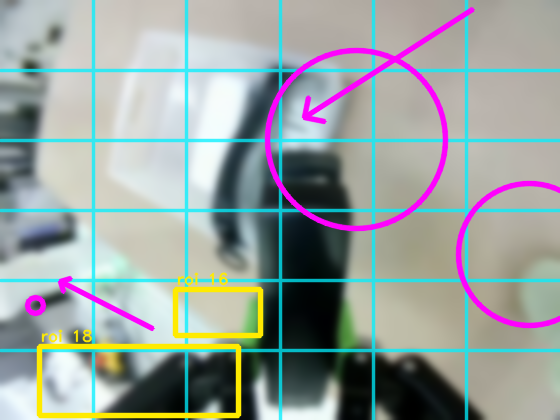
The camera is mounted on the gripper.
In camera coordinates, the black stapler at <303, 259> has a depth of 9.9 cm.
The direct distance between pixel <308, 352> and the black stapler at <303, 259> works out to 3.9 cm.
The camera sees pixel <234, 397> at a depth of 8.3 cm.
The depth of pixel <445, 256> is 30.9 cm.
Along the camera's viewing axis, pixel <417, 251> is 32.6 cm out.
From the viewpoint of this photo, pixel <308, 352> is 11.1 cm away.
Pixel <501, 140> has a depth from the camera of 26.4 cm.
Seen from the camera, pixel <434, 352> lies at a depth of 32.9 cm.
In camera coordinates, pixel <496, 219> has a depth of 27.7 cm.
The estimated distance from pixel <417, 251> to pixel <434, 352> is 12.7 cm.
